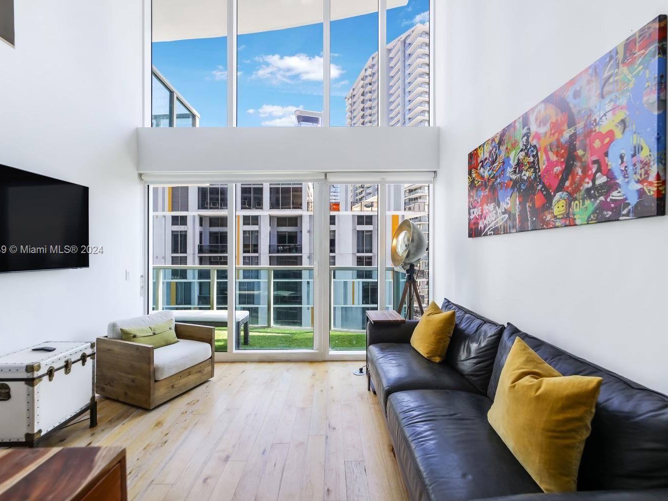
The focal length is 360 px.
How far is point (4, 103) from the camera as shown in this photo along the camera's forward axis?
90.3 inches

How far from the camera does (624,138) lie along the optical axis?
1.41 meters

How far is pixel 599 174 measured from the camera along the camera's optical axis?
1530 mm

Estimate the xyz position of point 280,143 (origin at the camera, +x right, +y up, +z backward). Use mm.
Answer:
(-583, 1155, -3837)

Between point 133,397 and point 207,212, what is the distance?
207cm

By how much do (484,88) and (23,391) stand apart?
3637mm

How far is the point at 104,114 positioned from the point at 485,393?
389 cm

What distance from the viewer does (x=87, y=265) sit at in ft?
9.91

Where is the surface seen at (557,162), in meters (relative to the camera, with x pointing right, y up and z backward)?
(1.13, 0.44, -1.81)

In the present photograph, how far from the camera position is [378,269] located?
4092mm

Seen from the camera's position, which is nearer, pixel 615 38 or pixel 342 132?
pixel 615 38

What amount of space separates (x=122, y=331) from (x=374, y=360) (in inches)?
83.1

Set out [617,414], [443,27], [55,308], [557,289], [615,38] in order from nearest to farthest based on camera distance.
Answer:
[617,414] < [615,38] < [557,289] < [55,308] < [443,27]

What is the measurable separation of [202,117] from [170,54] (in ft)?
3.02

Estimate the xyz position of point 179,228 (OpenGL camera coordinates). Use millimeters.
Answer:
(-1818, 262, -4163)

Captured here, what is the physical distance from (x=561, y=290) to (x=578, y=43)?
3.91ft

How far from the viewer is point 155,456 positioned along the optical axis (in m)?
2.18

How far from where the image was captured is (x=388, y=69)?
13.2 ft

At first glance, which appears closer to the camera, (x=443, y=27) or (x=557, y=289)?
(x=557, y=289)

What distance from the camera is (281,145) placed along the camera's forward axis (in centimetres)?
384

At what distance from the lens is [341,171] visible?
12.8 ft

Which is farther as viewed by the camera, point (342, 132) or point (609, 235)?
point (342, 132)

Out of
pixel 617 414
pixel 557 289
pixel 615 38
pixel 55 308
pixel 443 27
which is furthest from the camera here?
pixel 443 27
